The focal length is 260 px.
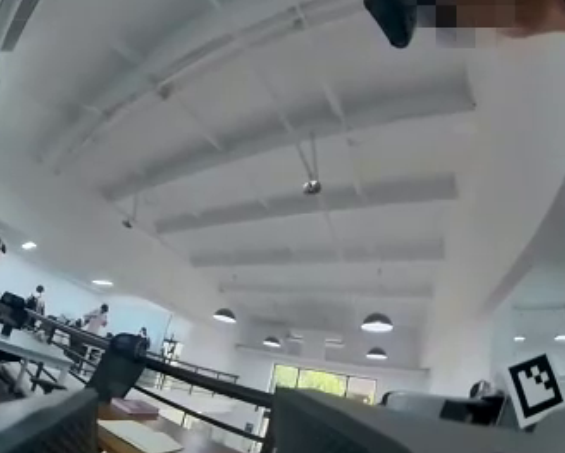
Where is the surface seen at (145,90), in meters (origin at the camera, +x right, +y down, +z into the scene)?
(-1.243, -1.415, 2.233)

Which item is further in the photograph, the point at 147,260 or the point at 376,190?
the point at 147,260

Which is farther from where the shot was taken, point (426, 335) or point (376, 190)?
point (426, 335)

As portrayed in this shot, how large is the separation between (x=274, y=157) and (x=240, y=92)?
1.04 m

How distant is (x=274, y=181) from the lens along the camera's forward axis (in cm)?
393.1

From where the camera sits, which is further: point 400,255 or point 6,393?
point 400,255

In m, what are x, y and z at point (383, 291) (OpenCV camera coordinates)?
(2.275, 1.374, 5.866)

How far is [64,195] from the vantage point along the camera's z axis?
3442 mm

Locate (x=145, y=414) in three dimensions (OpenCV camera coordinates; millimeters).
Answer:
(-631, 962, 977)

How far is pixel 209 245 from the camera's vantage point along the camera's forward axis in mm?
5609

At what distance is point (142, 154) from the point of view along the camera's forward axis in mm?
3343

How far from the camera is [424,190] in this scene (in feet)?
12.11

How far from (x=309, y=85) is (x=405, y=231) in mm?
2887

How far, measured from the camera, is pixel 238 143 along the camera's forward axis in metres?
3.25

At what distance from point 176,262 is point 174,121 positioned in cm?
388.6

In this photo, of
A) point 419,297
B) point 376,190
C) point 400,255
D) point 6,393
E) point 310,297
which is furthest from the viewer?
point 310,297

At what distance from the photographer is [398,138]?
3.09 meters

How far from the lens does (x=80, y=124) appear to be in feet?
8.29

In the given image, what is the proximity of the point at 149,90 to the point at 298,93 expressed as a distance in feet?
4.92

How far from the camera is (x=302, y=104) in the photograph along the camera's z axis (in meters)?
2.81

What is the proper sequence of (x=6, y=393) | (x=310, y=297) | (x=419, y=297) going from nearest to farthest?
(x=6, y=393) → (x=419, y=297) → (x=310, y=297)

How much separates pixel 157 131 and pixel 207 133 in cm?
67.9

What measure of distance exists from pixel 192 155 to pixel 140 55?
1544mm
